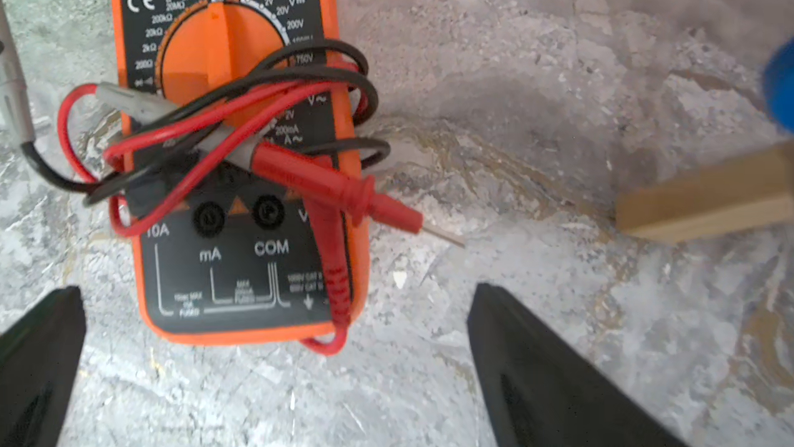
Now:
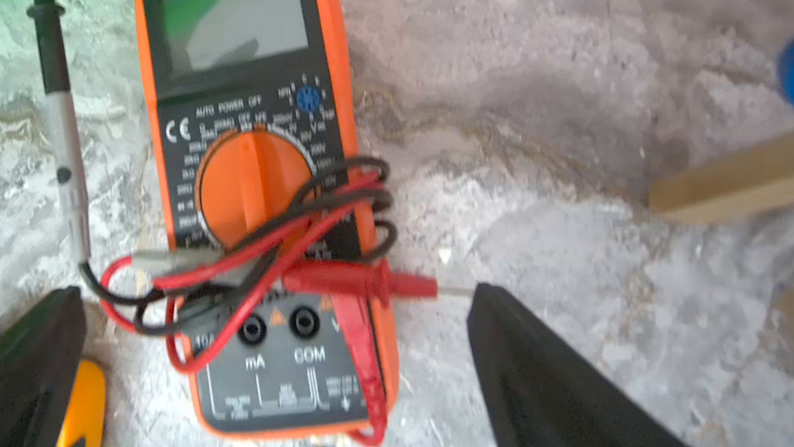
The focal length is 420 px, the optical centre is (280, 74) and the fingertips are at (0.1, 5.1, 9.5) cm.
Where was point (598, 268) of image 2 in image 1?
[563, 291]
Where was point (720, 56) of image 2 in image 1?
[689, 60]
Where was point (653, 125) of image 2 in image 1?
[621, 135]
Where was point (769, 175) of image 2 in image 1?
[748, 194]
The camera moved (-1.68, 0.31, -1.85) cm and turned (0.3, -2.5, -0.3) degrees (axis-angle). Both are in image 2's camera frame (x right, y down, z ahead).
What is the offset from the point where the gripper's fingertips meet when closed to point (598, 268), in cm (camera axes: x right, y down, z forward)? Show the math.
Match in image 1: (563, 291)
Lens distortion: small
With the camera's turn undone = (563, 291) rotated by (-0.3, 2.5, 0.3) degrees = (590, 302)
Parallax in y = 302 − 268 = 34 px
Pixels from centre = 302 − 74 = 228 px
Depth = (focal length × move down − pixels from centre × move ahead) ÷ parallax = (420 × 0.31 − 228 × (-1.85)) ÷ 34 = (130.2 − (-421.8)) ÷ 34 = 552 ÷ 34 = 16.2 cm
Right of the camera ≈ 12.4 cm
Down from the camera ≈ 7.0 cm
From the fingertips = (right, down, depth) − fingertips = (12.4, 7.0, 16.2) − (0.1, 5.1, 9.5) = (12.3, 1.9, 6.7) cm
Would closing now pinch that exact spot? no
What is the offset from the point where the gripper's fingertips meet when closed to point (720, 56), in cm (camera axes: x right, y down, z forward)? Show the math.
Match in image 1: (689, 60)
Lens distortion: small
With the camera's turn undone = (689, 60) rotated by (-0.3, 2.5, 0.3) degrees = (726, 64)
Parallax in y = 64 − 56 = 8 px, too small to triangulate
Estimated depth ≈ 17.0 cm
Right of the camera = (x − centre x) × depth ÷ focal length = (720 − 280) × 17.0 ÷ 420 = 17.8 cm
Down from the camera = (y − centre y) × depth ÷ focal length = (56 − 74) × 17.0 ÷ 420 = -0.7 cm
From the fingertips = (right, down, depth) − fingertips = (17.8, -0.7, 17.0) − (0.1, 5.1, 9.5) = (17.7, -5.8, 7.5) cm
Would closing now pinch that exact spot? no
